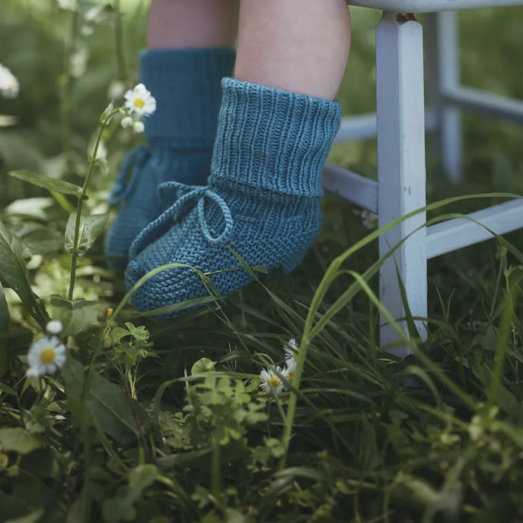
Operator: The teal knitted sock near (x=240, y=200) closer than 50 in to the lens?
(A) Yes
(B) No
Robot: (A)
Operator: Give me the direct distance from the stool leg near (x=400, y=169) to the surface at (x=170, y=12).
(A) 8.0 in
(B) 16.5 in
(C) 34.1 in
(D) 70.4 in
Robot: (A)
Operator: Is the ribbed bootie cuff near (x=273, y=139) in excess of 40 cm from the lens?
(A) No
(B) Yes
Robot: (B)
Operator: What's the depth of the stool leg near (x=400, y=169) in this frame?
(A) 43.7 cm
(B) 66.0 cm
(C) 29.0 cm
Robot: (B)
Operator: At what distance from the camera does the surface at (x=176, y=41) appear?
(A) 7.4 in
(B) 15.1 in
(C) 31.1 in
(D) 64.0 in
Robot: (C)
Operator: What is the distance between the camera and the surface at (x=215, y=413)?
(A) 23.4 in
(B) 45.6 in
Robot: (A)
